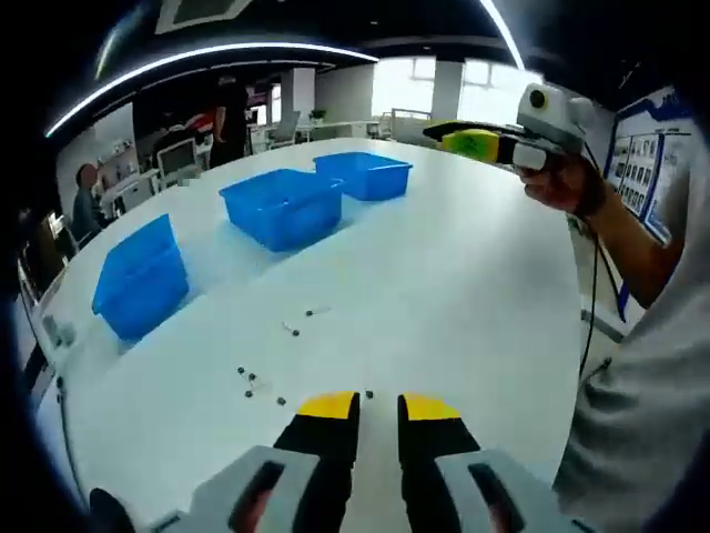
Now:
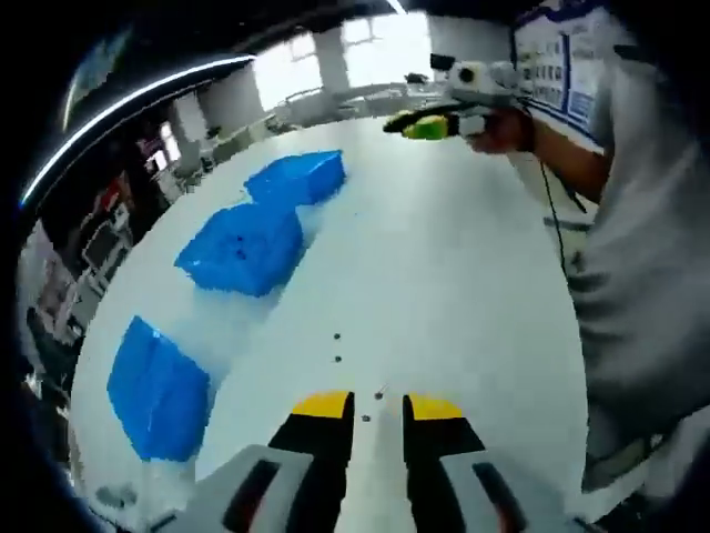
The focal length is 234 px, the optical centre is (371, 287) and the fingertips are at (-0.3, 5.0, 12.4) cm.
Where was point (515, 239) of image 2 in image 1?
[542, 310]
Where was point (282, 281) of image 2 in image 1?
[298, 248]
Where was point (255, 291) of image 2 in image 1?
[270, 244]
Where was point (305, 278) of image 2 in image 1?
[320, 253]
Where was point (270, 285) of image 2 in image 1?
[286, 246]
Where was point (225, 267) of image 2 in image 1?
[255, 210]
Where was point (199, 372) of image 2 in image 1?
[183, 282]
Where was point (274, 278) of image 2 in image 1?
[293, 242]
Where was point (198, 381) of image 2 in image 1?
[178, 287]
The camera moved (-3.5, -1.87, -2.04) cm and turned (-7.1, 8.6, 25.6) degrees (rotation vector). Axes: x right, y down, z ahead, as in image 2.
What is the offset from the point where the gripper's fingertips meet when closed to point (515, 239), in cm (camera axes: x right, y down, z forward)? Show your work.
Same point in image 1: (542, 310)
Lens distortion: too large to triangulate
Depth ≈ 23.9 cm
Right of the camera ≈ 17.3 cm
Down from the camera ≈ -5.9 cm
From the fingertips = (right, down, depth) − fingertips = (17.3, -5.9, 23.9) − (-0.3, 5.0, 12.4) = (17.6, -10.9, 11.5) cm
Between the fingers? no
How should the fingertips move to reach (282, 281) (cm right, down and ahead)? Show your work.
Same point in image 1: (298, 248)
Lens distortion: small
With the camera's turn undone = (298, 248) rotated by (7.1, -8.6, -25.6) degrees = (239, 262)
Disparity in x = 239 − 282 = -43 px
Pixels from centre = 239 − 371 = -132 px
Depth = (focal length × move right − pixels from centre × move ahead) / disparity = (234 × (-3.5) − (-132) × (-2.04)) / (-43) = (-819 − 269.28) / (-43) = -1088.28 / (-43) = 25.3 cm
Right of the camera ≈ -10.2 cm
Down from the camera ≈ -0.7 cm
From the fingertips = (right, down, depth) − fingertips = (-10.2, -0.7, 25.3) − (-0.3, 5.0, 12.4) = (-9.9, -5.7, 12.9) cm
Between the fingers? no
